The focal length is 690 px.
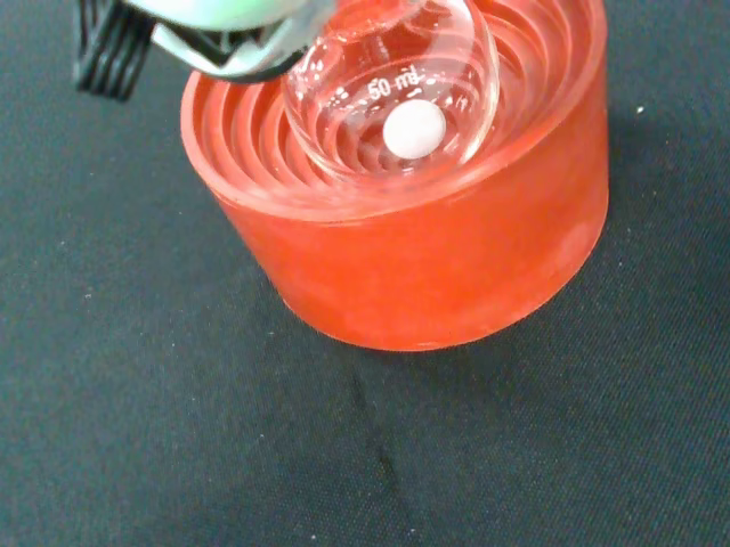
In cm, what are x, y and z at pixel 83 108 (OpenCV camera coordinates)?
(-10.7, -6.3, 26.5)

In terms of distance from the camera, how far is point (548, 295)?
15.2cm

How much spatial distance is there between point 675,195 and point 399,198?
77 mm

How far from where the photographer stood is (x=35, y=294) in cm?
20.9

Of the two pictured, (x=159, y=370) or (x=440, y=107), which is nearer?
(x=440, y=107)

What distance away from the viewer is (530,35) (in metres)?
0.149

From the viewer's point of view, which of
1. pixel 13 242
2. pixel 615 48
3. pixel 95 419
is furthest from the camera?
pixel 13 242

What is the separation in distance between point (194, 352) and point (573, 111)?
0.108 m

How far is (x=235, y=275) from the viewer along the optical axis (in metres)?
0.189

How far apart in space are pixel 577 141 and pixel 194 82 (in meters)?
0.086

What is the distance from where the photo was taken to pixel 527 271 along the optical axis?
0.465 feet

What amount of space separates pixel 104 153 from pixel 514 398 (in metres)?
0.171

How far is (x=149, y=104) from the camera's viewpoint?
0.834 ft

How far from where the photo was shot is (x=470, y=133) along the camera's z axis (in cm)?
14.2

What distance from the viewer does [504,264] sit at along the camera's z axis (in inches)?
5.39

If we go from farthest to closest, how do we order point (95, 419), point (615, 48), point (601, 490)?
point (615, 48) > point (95, 419) > point (601, 490)

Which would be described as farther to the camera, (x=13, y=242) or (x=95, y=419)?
(x=13, y=242)

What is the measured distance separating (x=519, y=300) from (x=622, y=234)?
0.104ft

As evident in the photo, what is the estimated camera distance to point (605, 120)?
14.3 centimetres

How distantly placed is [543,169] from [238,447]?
0.089 m

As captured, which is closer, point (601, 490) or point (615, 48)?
point (601, 490)

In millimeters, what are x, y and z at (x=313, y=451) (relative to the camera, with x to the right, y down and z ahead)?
(-12, 38, 150)

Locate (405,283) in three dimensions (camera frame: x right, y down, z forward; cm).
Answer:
(0.7, 0.2, 13.4)
